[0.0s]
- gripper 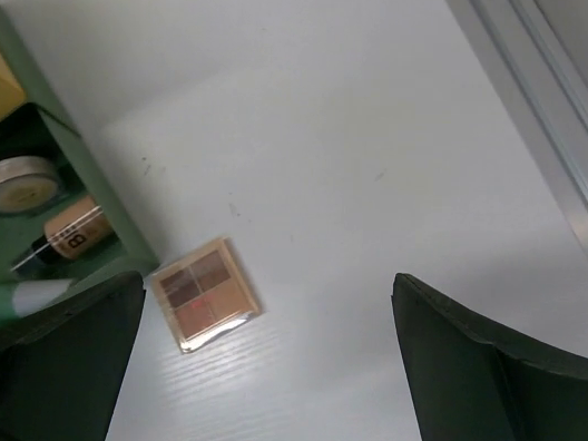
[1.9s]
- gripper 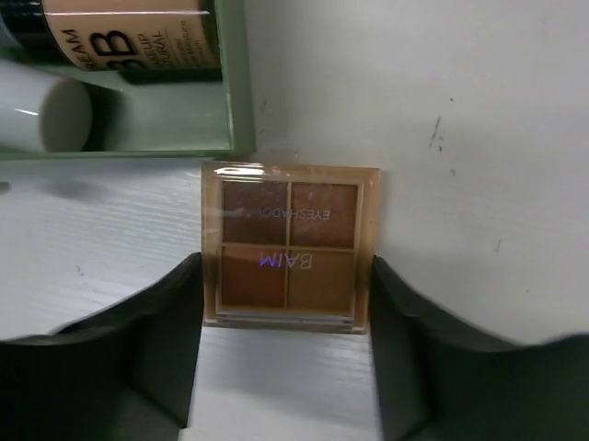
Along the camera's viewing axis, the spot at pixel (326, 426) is 6 inches out.
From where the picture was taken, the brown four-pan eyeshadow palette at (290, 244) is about 5 inches away.
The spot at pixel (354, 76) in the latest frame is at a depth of 6 inches.
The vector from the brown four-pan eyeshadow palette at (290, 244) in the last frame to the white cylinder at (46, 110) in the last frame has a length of 4 inches.
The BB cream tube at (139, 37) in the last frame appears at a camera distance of 4 inches.
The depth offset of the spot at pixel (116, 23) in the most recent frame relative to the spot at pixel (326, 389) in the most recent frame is -2 inches.
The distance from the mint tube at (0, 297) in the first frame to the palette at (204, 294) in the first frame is 6 inches.
